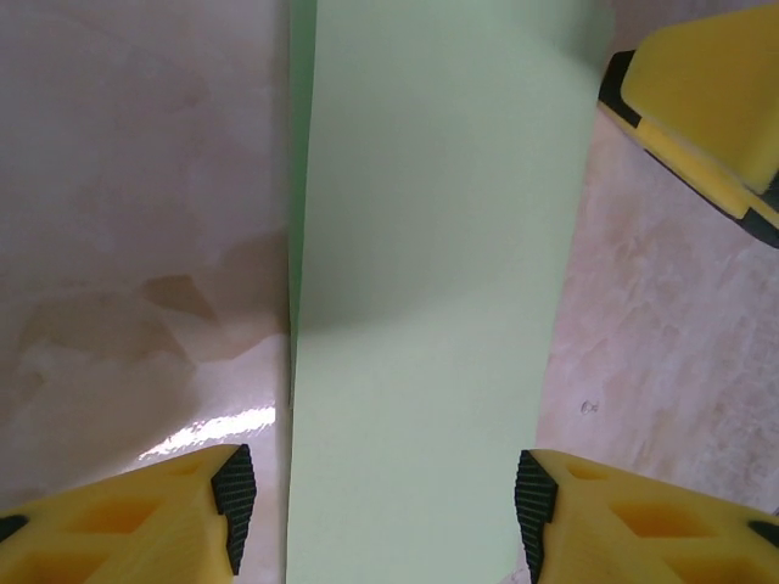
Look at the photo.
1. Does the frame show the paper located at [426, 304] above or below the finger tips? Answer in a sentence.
In the frame, the paper located at [426, 304] is above the finger tips.
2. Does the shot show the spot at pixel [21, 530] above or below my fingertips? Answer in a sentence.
The spot at pixel [21, 530] appears below the fingertips in the shot.
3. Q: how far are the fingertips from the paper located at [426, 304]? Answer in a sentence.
The fingertips are 55 mm from the paper located at [426, 304].
